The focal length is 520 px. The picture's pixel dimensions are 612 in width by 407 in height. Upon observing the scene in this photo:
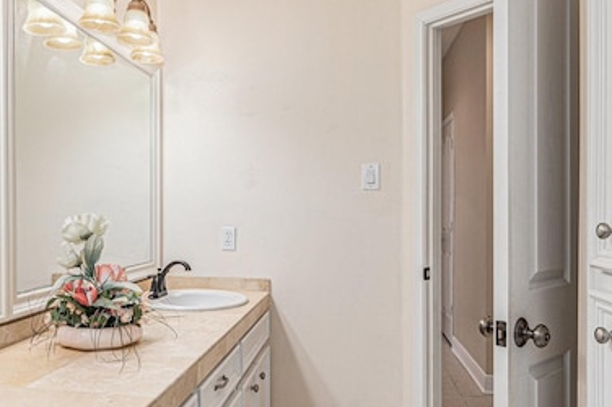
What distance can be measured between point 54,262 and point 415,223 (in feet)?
5.07

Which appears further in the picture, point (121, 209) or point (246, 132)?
point (246, 132)

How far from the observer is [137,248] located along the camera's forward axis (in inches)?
94.1

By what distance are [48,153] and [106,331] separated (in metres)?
0.71

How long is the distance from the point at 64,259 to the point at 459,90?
3.66 m

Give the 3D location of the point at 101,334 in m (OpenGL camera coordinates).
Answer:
(-0.55, -0.35, -1.34)

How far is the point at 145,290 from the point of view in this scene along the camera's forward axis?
7.83 ft

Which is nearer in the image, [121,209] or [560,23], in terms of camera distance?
[560,23]

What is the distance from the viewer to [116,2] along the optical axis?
2.23 meters

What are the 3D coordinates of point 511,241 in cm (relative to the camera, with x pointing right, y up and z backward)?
(47, -9, -126)

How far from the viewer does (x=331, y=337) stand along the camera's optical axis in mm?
2548

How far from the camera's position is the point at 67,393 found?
1014 millimetres

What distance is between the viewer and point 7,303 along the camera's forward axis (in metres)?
1.42

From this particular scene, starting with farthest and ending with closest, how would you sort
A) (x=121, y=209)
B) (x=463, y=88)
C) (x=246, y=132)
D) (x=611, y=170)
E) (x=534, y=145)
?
(x=463, y=88) > (x=246, y=132) > (x=121, y=209) > (x=534, y=145) > (x=611, y=170)

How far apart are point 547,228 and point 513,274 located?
204mm

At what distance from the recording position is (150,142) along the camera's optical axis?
2550mm

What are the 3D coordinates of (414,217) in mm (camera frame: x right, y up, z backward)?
(488, -68, -2450)

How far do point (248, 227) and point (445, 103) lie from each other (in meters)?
3.03

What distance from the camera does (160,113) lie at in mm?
2652

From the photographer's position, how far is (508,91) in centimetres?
126

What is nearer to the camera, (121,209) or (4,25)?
(4,25)

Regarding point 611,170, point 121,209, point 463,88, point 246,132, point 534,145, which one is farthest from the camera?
point 463,88

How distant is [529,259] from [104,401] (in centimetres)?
102
